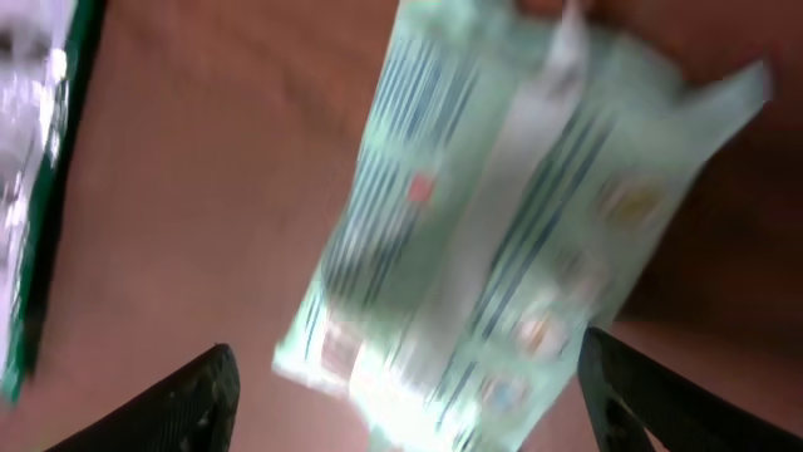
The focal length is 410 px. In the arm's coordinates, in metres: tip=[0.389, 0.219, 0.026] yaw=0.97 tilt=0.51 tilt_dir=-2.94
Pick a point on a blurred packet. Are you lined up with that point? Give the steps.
Blurred packet: at (527, 215)
Going straight down, the gripper lands at: (434, 333)
Offset right in the picture ≈ 0.026 m
Offset up in the picture ≈ 0.036 m
Picture right, in the arm's axes = (cos(yaw), sin(yaw)) = (cos(0.97), sin(0.97)) = (0.565, 0.825)
Picture up, in the arm's axes = (-sin(yaw), cos(yaw)) = (-0.825, 0.565)
Move = offset right × picture right + offset up × picture up = 0.026 × (0.565, 0.825) + 0.036 × (-0.825, 0.565) = (-0.015, 0.042) m
Target = tip + move = (0.389, 0.219) + (-0.015, 0.042) = (0.374, 0.261) m
Distance to move = √((-0.015)² + 0.042²) = 0.045 m
Lined up (within 0.02 m)? 0.045 ≥ 0.02, so no
